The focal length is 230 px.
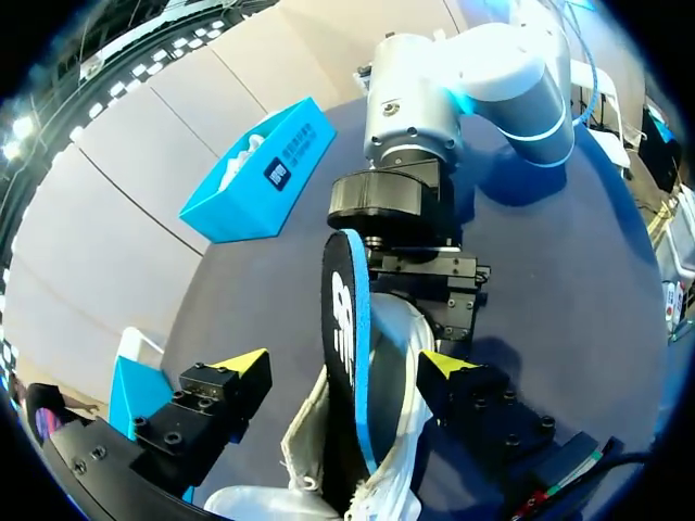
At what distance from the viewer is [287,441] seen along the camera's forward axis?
10.5cm

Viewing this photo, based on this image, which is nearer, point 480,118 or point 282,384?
point 282,384

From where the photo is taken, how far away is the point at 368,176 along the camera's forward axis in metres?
0.12

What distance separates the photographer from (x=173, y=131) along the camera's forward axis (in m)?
1.16

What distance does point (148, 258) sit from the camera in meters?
1.10

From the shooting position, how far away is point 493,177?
0.26 meters

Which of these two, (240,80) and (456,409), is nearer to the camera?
(456,409)

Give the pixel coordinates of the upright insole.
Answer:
(342, 315)

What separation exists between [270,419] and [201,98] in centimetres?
230.1

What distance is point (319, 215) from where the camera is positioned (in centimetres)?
39.5

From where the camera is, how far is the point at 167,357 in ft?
1.43

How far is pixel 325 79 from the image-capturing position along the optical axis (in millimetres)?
1879

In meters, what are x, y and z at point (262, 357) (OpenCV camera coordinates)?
(-0.040, 0.044, 0.098)

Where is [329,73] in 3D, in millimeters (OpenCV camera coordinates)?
(-171, -2067, 1819)

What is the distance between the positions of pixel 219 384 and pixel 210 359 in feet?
1.23

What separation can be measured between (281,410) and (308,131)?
0.56 metres

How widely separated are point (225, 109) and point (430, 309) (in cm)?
231.7

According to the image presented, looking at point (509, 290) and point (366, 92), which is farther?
point (366, 92)
